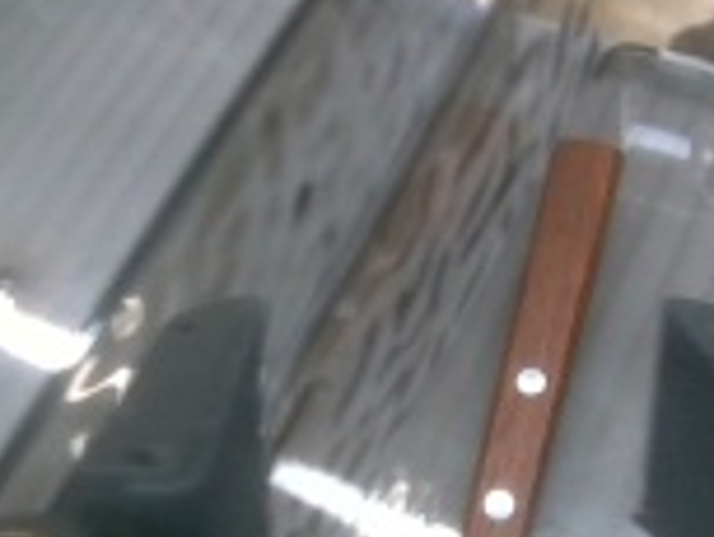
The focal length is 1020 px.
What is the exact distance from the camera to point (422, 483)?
215mm

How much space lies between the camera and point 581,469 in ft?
0.702

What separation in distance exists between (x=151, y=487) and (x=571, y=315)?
159 millimetres

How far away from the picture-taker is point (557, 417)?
0.214 metres

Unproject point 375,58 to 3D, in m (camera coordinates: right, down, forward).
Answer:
(0.004, -0.045, 0.222)

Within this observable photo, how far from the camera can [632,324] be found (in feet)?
0.752

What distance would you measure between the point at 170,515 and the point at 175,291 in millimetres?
107

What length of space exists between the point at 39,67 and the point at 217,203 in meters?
0.136

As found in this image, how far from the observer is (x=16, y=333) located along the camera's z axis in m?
0.248

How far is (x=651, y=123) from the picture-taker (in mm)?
255

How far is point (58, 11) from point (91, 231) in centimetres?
7.9

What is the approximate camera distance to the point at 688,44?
10.21 inches

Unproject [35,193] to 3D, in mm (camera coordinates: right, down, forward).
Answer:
(-85, -19, 269)

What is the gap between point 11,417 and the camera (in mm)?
237

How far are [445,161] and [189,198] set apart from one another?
1.80 inches

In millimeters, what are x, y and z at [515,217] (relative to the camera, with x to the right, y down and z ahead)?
(37, -12, 239)

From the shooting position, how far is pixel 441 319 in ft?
0.701
